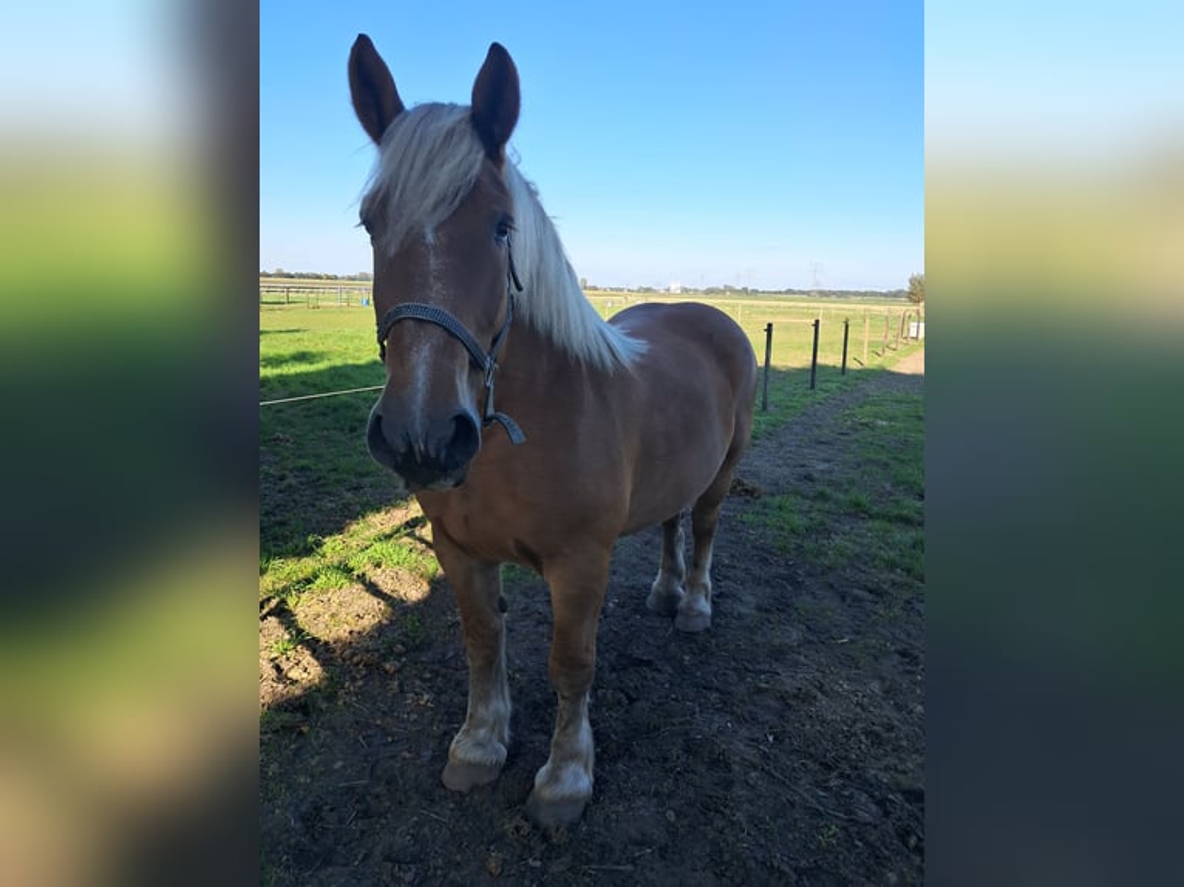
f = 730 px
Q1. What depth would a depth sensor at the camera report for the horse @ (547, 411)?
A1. Roughly 5.8 feet from the viewpoint.

